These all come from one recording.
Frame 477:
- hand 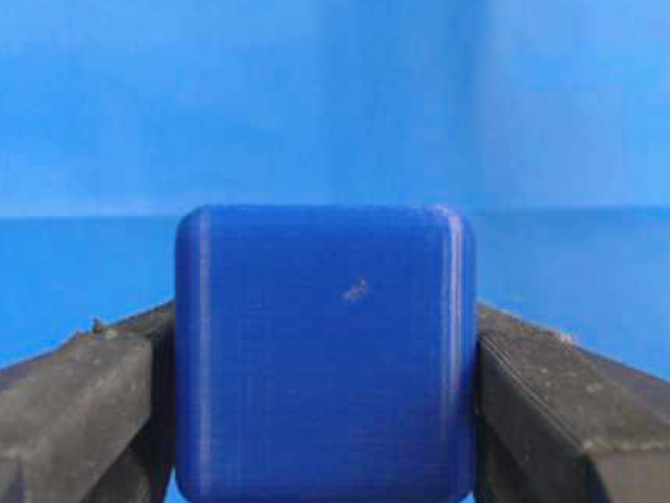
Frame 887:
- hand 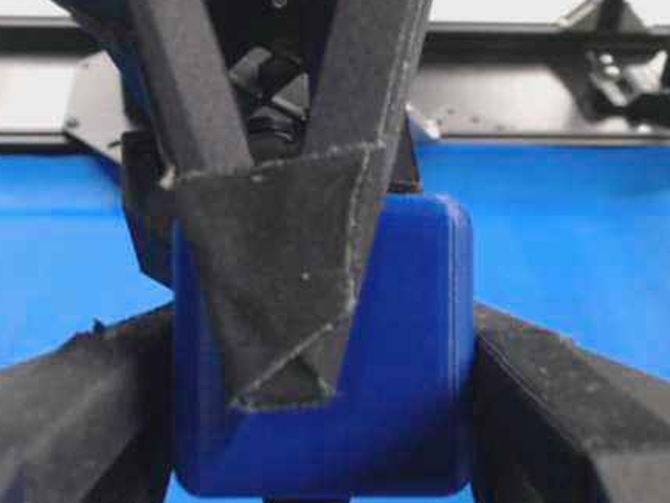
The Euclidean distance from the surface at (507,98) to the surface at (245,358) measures 675 mm.
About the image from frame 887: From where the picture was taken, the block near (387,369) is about 133 mm away.
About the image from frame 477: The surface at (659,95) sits 405 mm from the camera.
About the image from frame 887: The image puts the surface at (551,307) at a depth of 584 mm.
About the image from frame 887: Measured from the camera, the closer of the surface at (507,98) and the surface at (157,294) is the surface at (157,294).
